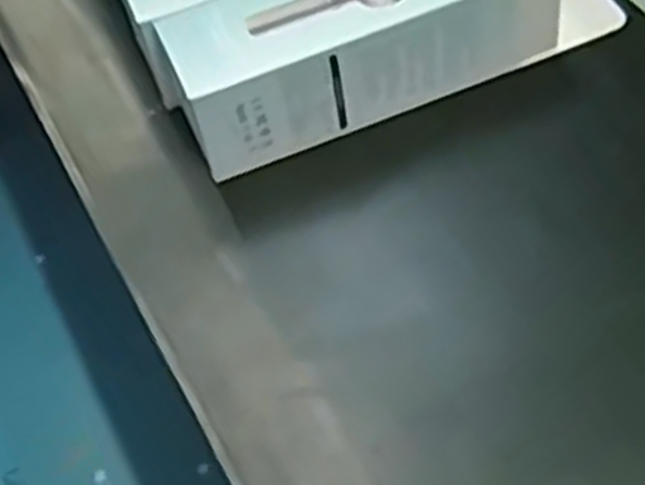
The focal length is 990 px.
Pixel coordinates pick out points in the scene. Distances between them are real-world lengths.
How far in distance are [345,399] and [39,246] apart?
1.114m

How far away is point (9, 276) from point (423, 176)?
1.073 meters

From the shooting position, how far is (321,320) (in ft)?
1.428

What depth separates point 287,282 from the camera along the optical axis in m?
0.453

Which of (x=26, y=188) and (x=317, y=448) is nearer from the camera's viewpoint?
(x=317, y=448)

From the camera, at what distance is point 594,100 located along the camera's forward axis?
490 mm

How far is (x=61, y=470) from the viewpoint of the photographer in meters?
1.227

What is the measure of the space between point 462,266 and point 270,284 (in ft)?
0.287

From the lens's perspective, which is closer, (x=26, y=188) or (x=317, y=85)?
(x=317, y=85)

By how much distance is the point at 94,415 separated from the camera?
1243 mm

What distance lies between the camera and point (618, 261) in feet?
1.395

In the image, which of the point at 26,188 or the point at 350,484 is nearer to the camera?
the point at 350,484

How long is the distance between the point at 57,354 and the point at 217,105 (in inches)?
36.66

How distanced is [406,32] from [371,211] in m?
0.085

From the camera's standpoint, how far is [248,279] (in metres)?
0.459

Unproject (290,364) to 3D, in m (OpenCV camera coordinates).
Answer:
(-0.014, 0.052, 0.423)

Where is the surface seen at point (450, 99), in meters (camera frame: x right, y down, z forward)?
(0.065, -0.073, 0.502)

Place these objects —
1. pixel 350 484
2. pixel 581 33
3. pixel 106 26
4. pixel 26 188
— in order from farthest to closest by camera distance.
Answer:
pixel 26 188, pixel 106 26, pixel 581 33, pixel 350 484

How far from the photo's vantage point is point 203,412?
418 mm

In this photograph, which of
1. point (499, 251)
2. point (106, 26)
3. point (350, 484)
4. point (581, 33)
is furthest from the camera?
point (106, 26)

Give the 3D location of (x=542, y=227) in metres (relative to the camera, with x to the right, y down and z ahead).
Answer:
(0.098, -0.007, 0.440)

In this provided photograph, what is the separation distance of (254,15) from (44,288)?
1.019 meters

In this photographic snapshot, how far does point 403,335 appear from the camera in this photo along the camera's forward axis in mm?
422
